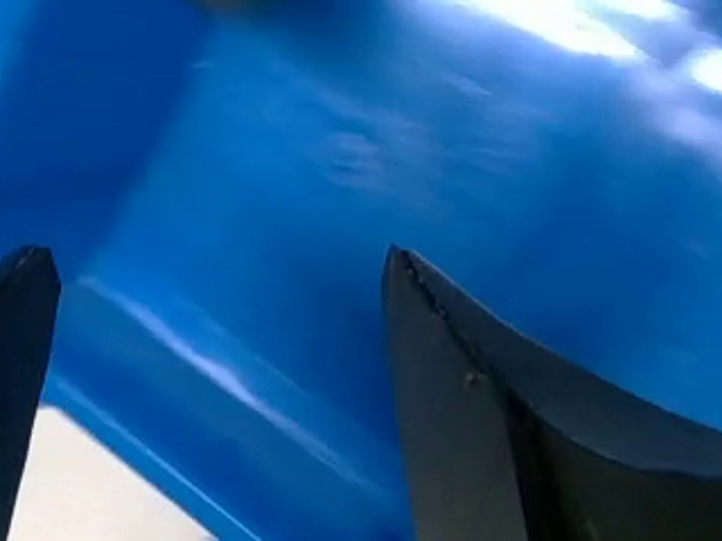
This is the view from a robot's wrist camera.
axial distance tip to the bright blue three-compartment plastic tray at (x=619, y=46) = 5 in.
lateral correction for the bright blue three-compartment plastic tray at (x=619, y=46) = Right 5 in.
